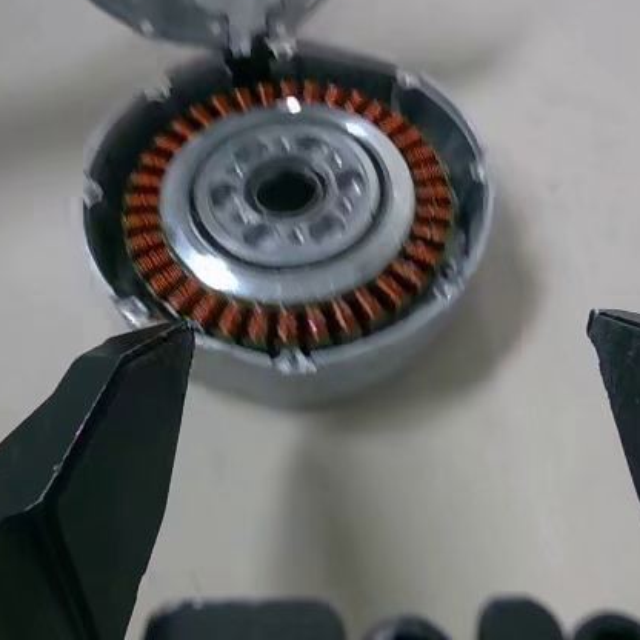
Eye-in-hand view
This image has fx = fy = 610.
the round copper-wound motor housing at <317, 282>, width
About 9.3 cm.
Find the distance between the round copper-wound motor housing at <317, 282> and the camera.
About 13.4 cm.
